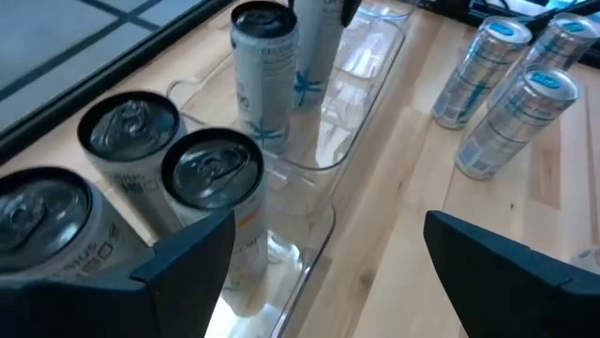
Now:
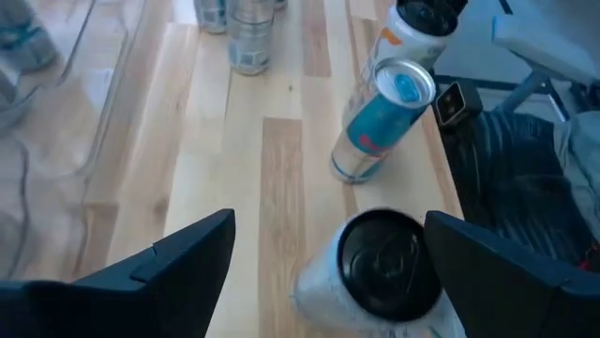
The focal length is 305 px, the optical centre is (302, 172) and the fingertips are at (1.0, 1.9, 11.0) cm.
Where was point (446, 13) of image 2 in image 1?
out of view
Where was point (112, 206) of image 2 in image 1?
[326, 258]
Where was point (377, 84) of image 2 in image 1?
out of view
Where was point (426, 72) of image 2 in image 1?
out of view
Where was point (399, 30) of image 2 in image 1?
out of view
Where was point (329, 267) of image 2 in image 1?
out of view
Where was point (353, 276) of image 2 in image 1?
out of view
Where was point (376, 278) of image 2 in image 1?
out of view
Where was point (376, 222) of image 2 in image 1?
out of view
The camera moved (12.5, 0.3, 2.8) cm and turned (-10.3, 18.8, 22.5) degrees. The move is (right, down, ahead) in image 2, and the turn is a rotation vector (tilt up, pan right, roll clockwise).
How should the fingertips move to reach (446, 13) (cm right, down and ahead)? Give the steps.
Match in image 1: out of view, so can't triangulate
Depth by eye: about 25.7 cm
Right of the camera: about 12.3 cm
Down from the camera: about -13.5 cm
Offset = (right, down, depth) - fingertips = (12.3, -13.5, 25.7) - (1.0, 1.9, 11.0) = (11.3, -15.4, 14.7) cm
Between the fingers? no
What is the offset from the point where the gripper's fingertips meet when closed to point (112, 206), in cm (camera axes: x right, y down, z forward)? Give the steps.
Match in image 1: (326, 258)
Lens distortion: small
With the camera's turn undone = (326, 258) rotated by (10.3, -18.8, -22.5) degrees = (248, 207)
Parallax in x = 248 - 112 = 136 px
Pixels from centre = 248 - 302 = -54 px
Depth = (focal length * move right - pixels from centre * move ahead) / parallax = (305 * 12.5 - (-54) * 2.8) / 136 = (3812.5 - (-151.2)) / 136 = 3963.7 / 136 = 29.1 cm
Right of the camera: about -18.4 cm
Down from the camera: about 3.3 cm
Offset = (right, down, depth) - fingertips = (-18.4, 3.3, 29.1) - (1.0, 1.9, 11.0) = (-19.4, 1.4, 18.1) cm
Between the fingers? no
